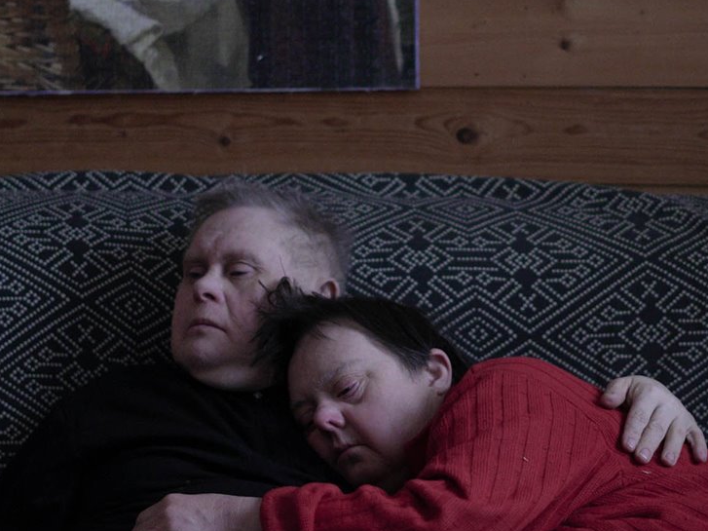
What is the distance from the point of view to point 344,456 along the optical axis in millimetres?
1423

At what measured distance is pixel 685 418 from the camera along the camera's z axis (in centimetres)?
146

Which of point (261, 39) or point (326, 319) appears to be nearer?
point (326, 319)

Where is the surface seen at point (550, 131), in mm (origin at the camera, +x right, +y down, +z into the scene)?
(285, -194, 2001)

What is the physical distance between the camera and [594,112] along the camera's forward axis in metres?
1.99

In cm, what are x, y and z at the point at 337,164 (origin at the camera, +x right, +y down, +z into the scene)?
(-2, -15, 204)

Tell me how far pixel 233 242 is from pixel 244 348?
0.40 feet

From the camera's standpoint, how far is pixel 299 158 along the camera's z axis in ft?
6.68

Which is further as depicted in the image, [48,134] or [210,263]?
[48,134]

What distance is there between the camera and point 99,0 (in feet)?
6.61

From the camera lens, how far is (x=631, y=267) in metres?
1.66

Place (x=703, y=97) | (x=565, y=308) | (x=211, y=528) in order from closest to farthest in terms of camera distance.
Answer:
(x=211, y=528), (x=565, y=308), (x=703, y=97)

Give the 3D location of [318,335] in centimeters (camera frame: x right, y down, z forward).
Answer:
(-3, 7, 142)

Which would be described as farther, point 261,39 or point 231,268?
point 261,39

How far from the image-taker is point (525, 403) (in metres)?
1.35

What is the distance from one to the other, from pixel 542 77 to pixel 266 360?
712 mm

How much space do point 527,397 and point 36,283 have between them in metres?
0.64

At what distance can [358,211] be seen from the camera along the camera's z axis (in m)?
1.73

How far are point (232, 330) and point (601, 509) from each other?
1.41 feet

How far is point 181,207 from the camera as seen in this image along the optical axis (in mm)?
1737

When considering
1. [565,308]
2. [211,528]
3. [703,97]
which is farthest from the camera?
[703,97]

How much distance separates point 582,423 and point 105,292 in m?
0.60

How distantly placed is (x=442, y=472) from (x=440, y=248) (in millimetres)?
453
